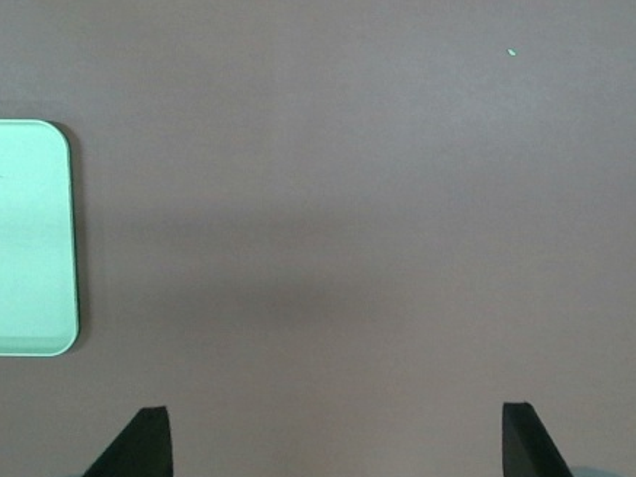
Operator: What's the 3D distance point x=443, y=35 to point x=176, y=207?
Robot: It's about 34.5 centimeters.
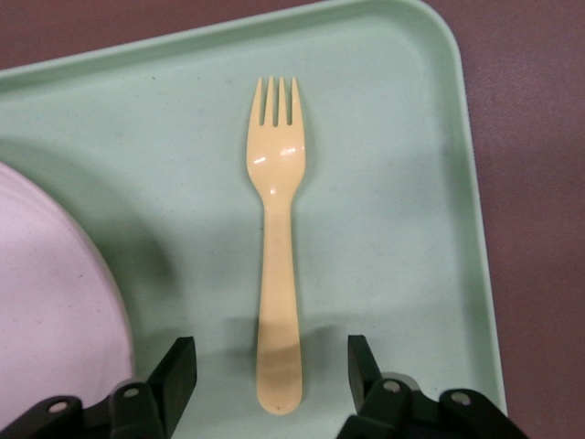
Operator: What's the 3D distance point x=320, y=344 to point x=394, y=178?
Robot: It's about 8.7 centimeters.
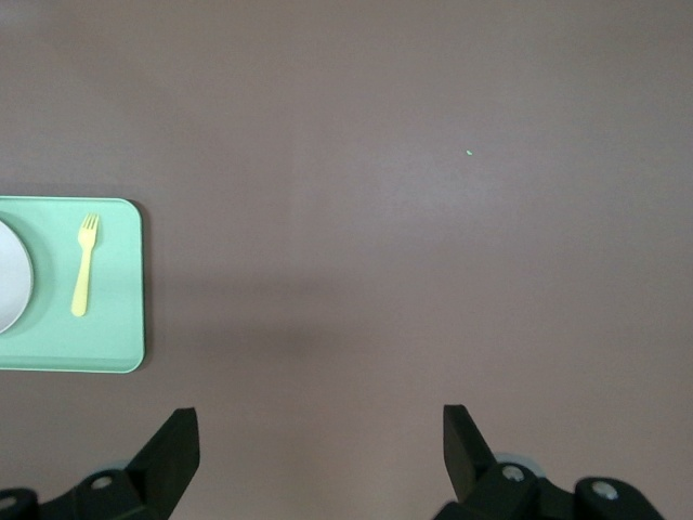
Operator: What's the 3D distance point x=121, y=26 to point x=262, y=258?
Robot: It's about 38.8 centimeters.
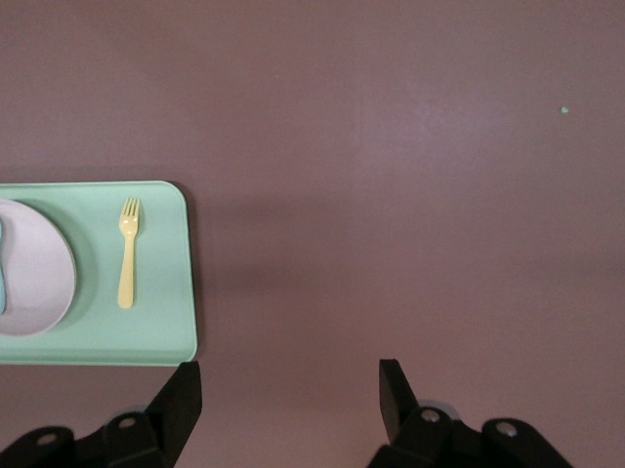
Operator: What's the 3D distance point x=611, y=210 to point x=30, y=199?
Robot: It's about 76.4 centimeters.
